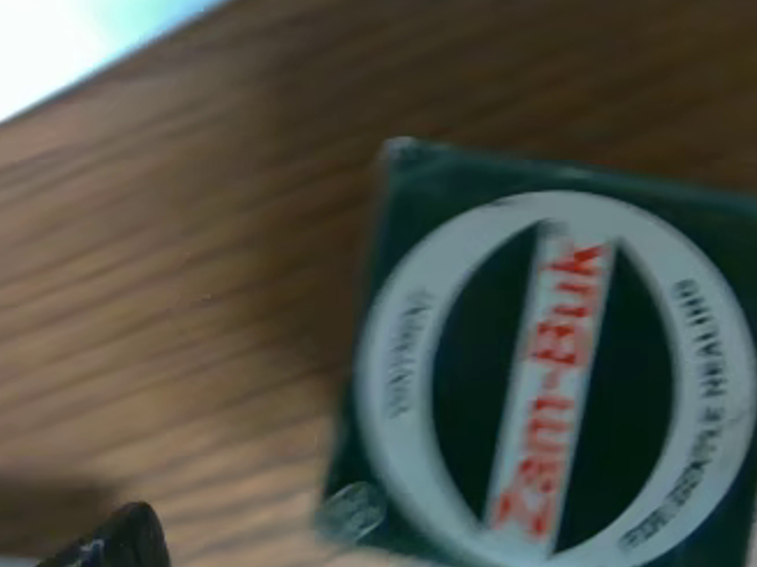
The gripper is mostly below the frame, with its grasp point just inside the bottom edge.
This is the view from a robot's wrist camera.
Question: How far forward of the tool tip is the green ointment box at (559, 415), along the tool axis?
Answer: 16 mm

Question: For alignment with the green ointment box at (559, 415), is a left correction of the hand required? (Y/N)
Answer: N

